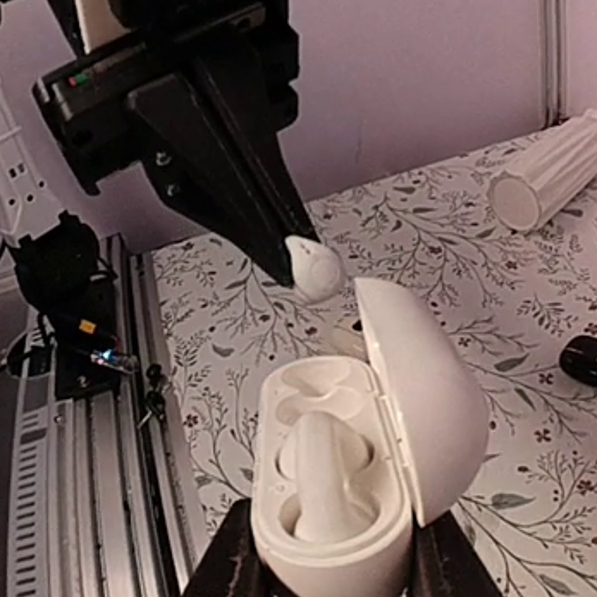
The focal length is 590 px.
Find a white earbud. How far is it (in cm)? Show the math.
Position in the image: (317, 264)
Endpoints: (312, 242), (324, 299)
Span in the image = √((324 - 312)² + (299 - 242)²) = 58 px
Physical span ≈ 1.8 cm
Distance from the camera = focal length · physical span / span in the image = 590 · 1.8 / 58 = 18.3 cm
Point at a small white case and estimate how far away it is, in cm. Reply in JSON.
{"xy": [417, 405], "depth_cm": 8.6}
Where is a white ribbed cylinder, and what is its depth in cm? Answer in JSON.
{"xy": [554, 169], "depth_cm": 64.0}
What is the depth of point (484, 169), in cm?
80.5
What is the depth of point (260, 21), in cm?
21.6
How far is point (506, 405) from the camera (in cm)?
45.4
